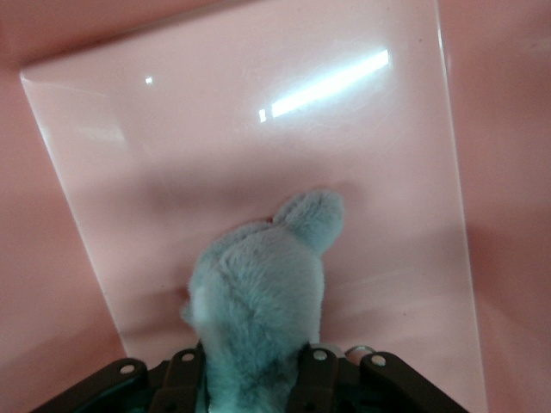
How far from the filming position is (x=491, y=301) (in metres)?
0.174

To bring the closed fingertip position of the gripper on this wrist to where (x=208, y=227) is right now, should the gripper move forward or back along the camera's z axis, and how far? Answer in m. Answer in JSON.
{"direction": "forward", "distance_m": 0.027}

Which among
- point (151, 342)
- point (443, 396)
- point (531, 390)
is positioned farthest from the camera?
point (151, 342)

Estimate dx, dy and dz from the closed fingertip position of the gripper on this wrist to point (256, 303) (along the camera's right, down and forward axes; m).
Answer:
(0.003, -0.023, -0.037)

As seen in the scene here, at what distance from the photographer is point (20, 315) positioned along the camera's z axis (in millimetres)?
156

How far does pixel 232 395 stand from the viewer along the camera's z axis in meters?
0.114

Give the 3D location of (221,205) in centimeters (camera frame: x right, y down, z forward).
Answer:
(-3.1, -0.1, 18.7)

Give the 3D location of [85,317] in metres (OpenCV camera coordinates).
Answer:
(-0.112, 0.064, 0.193)

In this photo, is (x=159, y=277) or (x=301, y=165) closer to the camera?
(x=301, y=165)

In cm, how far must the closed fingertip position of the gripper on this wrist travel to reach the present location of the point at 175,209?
8.0

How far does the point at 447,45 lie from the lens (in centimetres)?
15.8

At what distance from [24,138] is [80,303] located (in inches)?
3.79

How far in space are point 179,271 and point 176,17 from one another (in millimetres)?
136

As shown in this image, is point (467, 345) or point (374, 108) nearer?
point (374, 108)

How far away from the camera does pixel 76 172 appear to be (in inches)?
7.38

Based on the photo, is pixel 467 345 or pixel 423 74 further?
pixel 467 345

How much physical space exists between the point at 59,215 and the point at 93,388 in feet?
0.406

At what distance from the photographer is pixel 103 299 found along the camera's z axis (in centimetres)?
20.8

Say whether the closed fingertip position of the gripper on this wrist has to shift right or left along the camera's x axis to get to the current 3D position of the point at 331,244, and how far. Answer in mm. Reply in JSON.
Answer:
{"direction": "right", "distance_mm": 42}

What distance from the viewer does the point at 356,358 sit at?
194mm

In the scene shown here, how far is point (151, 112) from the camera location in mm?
177

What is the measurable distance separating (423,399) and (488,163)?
0.356 feet

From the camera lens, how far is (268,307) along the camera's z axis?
12.6 centimetres

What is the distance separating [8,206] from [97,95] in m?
0.071

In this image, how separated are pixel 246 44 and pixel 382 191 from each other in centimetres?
10.4

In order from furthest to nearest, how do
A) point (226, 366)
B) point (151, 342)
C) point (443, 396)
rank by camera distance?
point (151, 342) → point (226, 366) → point (443, 396)

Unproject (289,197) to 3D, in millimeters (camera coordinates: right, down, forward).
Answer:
(7, -6, 184)
